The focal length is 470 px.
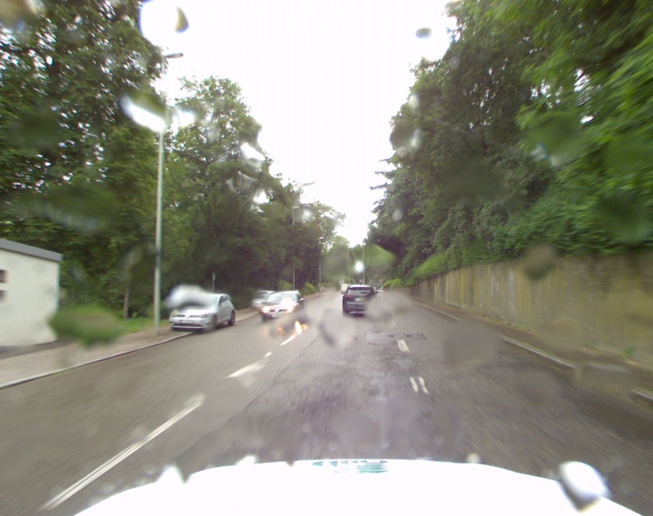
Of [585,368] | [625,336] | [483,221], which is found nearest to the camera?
[585,368]

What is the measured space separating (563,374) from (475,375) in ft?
4.97

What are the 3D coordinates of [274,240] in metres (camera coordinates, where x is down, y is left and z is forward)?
(-1.34, 4.06, 37.91)

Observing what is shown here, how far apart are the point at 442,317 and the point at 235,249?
563 inches

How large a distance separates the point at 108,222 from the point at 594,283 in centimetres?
1869

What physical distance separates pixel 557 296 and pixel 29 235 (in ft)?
62.3

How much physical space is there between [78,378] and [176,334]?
7.84 meters

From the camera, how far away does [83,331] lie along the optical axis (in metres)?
16.5

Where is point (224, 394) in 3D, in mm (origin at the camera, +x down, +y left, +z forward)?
(1912, 1427, 6546)

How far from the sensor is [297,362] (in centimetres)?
917

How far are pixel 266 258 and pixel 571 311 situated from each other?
25212 mm

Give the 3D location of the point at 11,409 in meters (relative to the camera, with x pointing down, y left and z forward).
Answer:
(2.07, 4.32, 6.50)

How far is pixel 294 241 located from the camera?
47909 mm

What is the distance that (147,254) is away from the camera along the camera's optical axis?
21962 mm

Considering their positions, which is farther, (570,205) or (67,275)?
(67,275)

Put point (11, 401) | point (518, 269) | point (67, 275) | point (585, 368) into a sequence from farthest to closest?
point (67, 275) → point (518, 269) → point (585, 368) → point (11, 401)

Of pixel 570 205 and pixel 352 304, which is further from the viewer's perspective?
pixel 352 304

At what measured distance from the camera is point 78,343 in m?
14.3

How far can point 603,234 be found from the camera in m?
8.70

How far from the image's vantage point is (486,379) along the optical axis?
284 inches

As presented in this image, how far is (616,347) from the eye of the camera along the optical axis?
8.93m

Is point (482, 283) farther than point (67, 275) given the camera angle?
Yes

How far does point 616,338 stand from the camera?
29.5 ft
